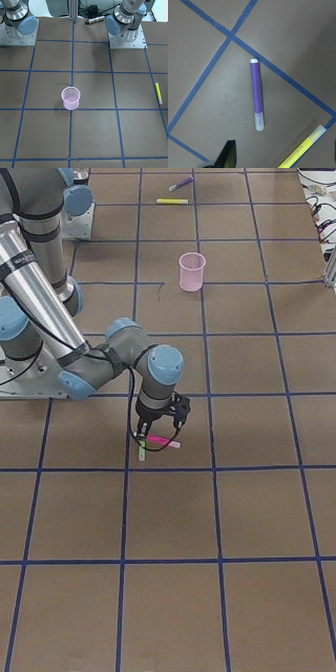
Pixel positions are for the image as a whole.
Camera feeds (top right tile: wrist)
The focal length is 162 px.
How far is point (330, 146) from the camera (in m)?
0.323
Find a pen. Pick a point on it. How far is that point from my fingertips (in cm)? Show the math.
Where the fingertips would meet: pixel (284, 142), depth ≈ 16.0 cm
Pen: pixel (256, 94), depth ≈ 29.3 cm
Forward = object depth - fingertip depth = 29.3 - 16.0 = 13.3 cm
Right of the fingertips ≈ -4.0 cm
Down from the fingertips ≈ -3.9 cm
Straight-line distance = √(forward² + right² + down²) = √(13.3² + (-4.0)² + (-3.9)²) = 14.4 cm
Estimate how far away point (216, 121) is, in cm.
31.8
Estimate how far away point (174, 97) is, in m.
0.309
